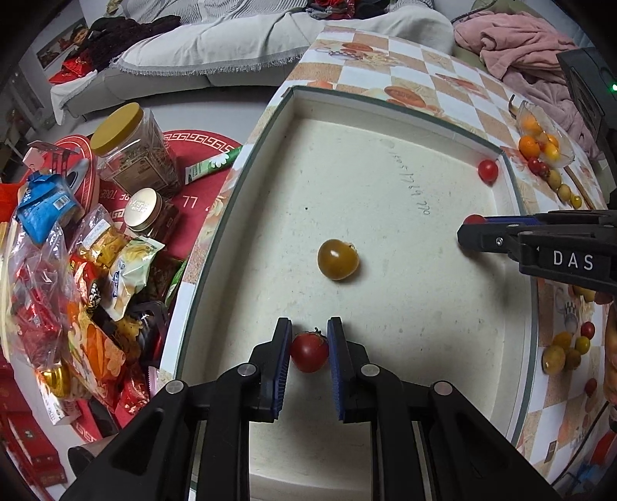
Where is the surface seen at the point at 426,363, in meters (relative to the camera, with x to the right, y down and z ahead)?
(0.072, 0.062, 0.126)

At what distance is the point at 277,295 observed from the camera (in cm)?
13.9

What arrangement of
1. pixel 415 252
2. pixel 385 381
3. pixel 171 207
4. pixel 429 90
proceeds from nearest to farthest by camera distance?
pixel 385 381, pixel 415 252, pixel 429 90, pixel 171 207

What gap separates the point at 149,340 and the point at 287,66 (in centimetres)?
96.4

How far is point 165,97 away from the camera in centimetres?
106.4

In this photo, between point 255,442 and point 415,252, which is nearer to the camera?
point 255,442

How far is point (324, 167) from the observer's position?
0.17m

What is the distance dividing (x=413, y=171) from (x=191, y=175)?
1.314 feet

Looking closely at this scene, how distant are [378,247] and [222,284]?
0.324 ft

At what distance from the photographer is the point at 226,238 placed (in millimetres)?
122

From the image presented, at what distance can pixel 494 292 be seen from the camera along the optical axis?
0.14 m

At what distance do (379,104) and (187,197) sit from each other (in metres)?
0.37

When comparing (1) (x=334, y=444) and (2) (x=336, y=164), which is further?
(2) (x=336, y=164)

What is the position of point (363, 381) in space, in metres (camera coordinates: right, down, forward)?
(0.018, 0.040, 0.072)

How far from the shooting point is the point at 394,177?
0.17 metres

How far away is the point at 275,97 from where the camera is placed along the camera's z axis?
0.21 meters

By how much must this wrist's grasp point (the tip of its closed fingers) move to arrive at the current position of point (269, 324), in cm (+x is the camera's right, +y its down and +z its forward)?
(-2.4, 0.1, 0.3)

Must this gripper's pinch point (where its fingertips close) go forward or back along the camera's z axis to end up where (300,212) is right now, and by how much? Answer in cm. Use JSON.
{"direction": "forward", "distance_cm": 2.6}

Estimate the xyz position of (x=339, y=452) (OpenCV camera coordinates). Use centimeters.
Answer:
(1.7, 11.3, 10.8)

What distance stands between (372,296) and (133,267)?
292mm

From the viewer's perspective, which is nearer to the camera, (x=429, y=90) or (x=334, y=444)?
(x=334, y=444)

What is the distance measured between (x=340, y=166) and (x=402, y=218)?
0.201 feet

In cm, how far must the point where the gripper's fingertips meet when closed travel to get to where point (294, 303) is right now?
1.6

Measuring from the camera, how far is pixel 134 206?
29.9 cm

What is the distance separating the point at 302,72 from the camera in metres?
0.23

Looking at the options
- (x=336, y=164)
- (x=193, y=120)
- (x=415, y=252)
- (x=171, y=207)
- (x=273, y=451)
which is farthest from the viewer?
(x=193, y=120)

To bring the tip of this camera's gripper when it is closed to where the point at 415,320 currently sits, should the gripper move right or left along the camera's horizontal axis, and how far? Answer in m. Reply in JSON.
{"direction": "right", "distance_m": 0.065}
